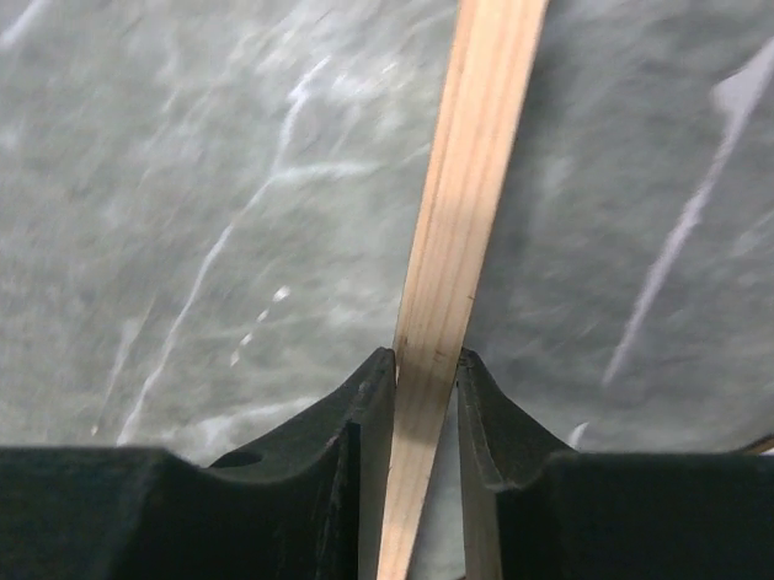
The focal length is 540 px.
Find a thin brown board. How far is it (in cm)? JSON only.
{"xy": [500, 23], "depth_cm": 12.2}
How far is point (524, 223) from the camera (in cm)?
14.6
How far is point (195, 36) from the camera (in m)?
0.14
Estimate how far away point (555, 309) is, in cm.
15.3
